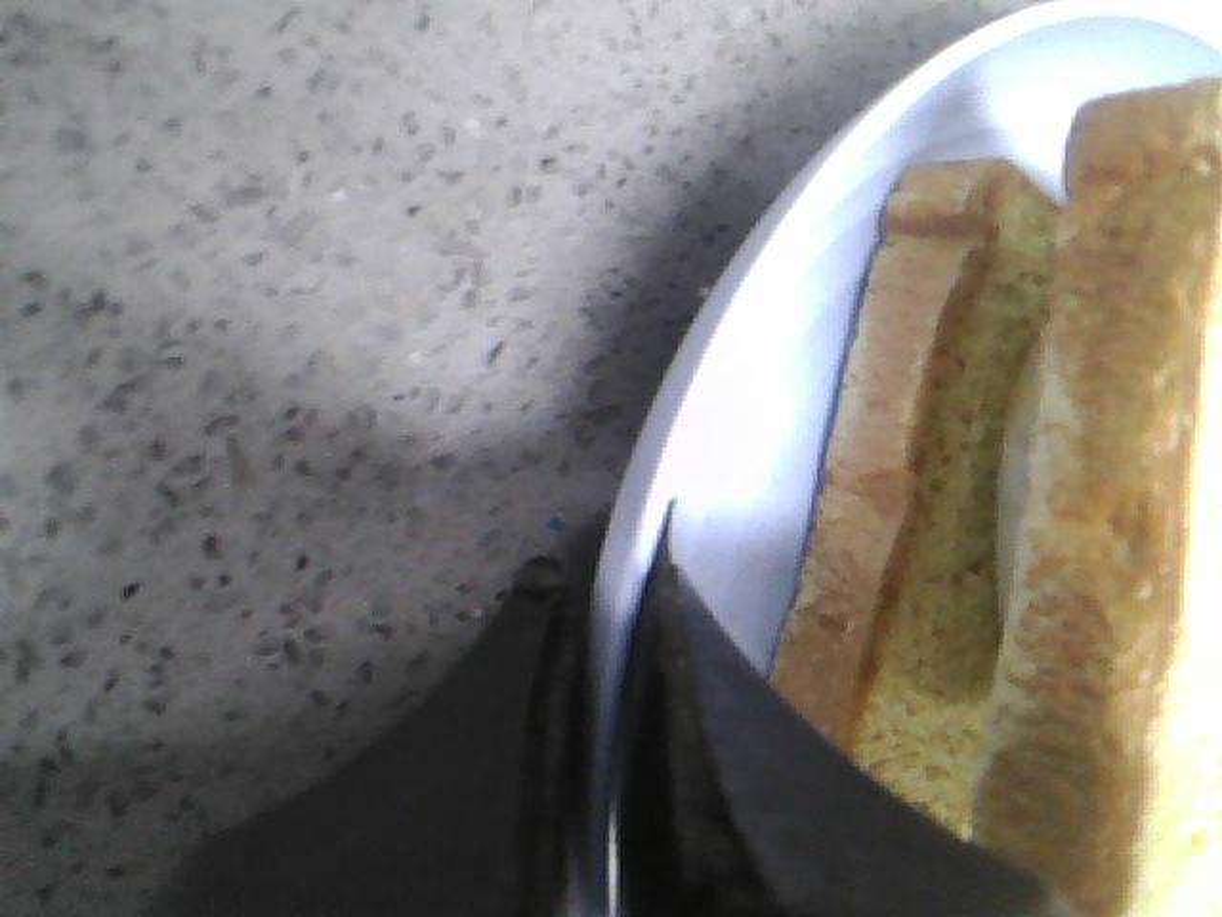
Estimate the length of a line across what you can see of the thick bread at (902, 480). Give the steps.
True size ~ 2.5 cm
Edge pixels: (826, 467), (993, 497)
Size in pixels = sqrt((993 - 826)**2 + (497 - 467)**2) = 170 px
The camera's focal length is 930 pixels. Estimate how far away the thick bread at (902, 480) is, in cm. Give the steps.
Depth = focal length * true size / size in pixels = 930 * 2.5 / 170 = 13.7 cm
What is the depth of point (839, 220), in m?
0.15
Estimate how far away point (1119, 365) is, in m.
0.11
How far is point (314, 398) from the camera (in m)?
0.12
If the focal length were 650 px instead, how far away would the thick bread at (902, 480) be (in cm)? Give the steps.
Depth = focal length * true size / size in pixels = 650 * 2.5 / 170 = 9.6 cm
